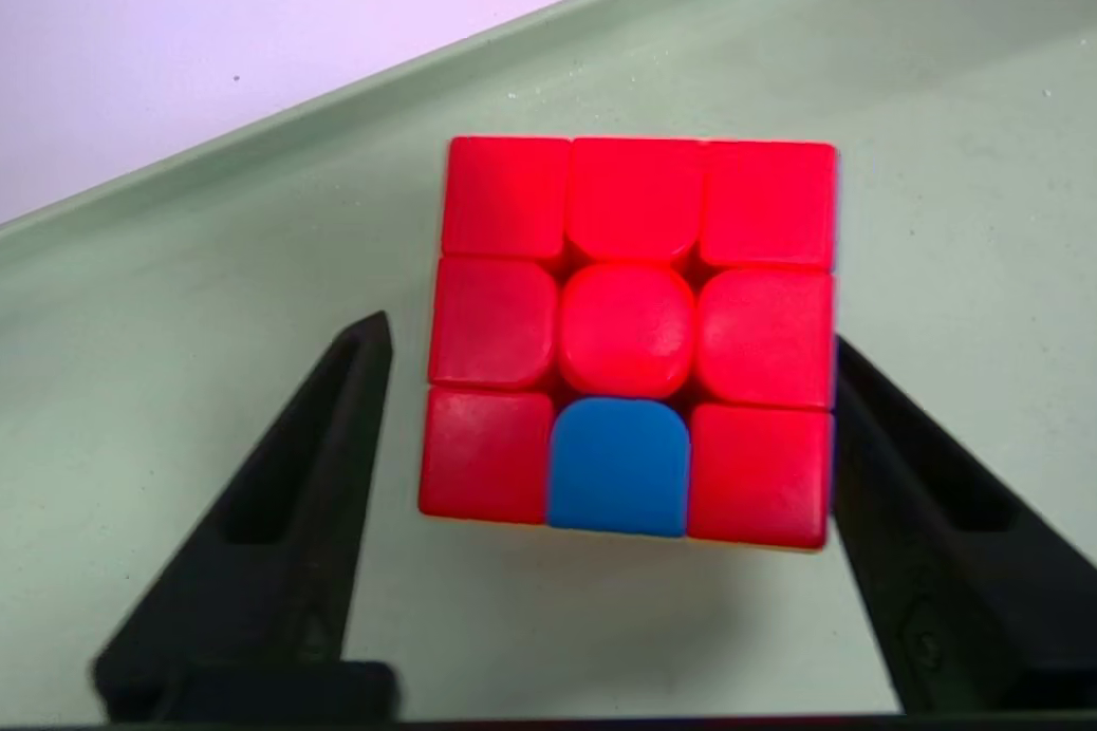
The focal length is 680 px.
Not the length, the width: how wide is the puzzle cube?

5.6 cm

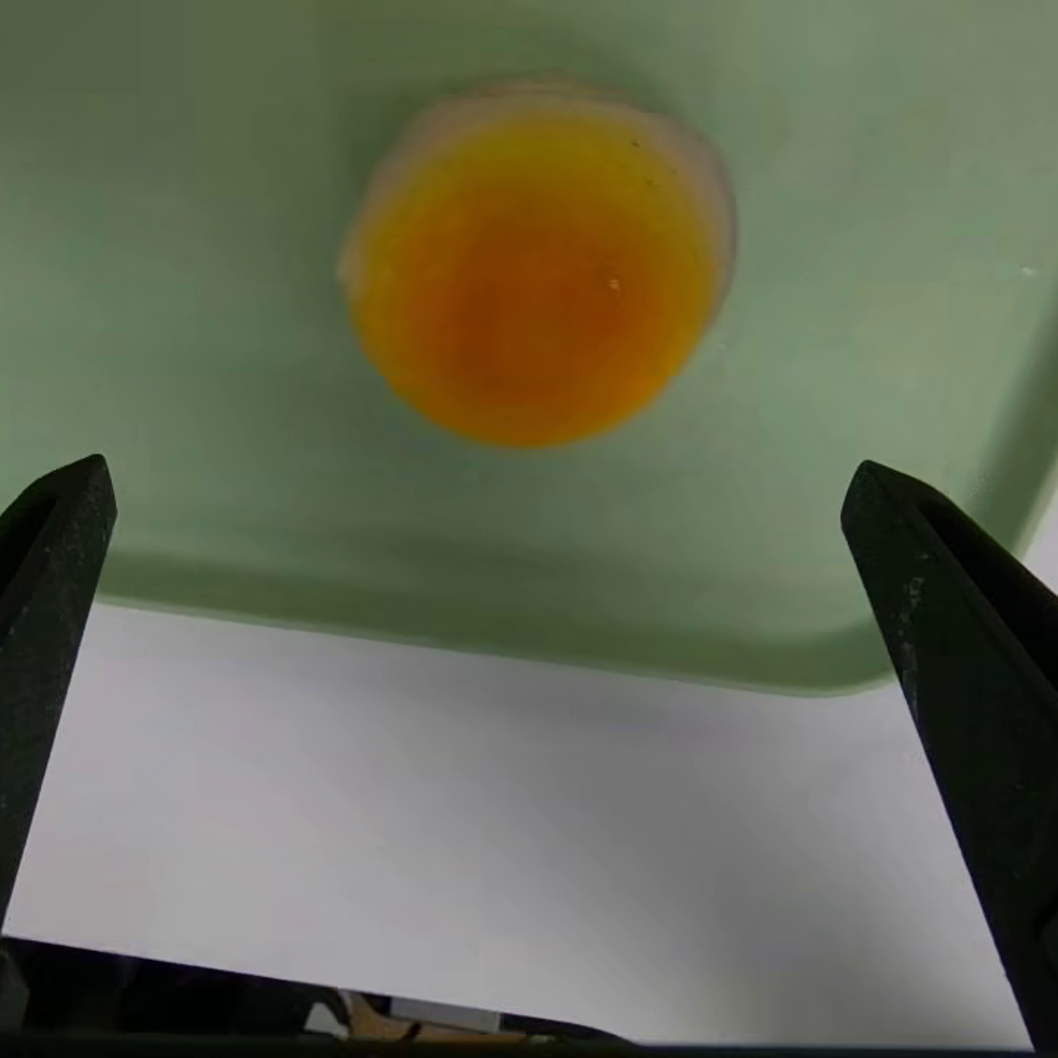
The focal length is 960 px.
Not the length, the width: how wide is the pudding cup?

5.5 cm

